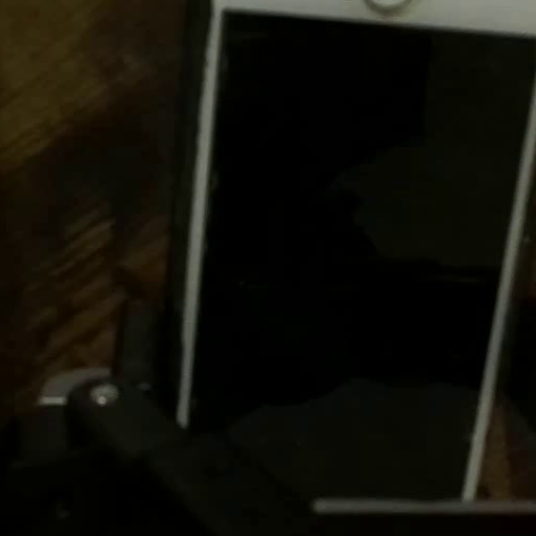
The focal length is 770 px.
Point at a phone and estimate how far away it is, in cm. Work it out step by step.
Position in the image: (385, 35)
Edges: (182, 199), (532, 230)
Size in pixels = sqrt((532 - 182)**2 + (230 - 199)**2) = 351 px
Physical size ~ 6.9 cm
Depth = focal length * physical size / size in pixels = 770 * 6.9 / 351 = 15.1 cm
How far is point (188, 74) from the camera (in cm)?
14.6
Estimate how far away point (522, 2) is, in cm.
14.0
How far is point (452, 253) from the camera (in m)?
0.153
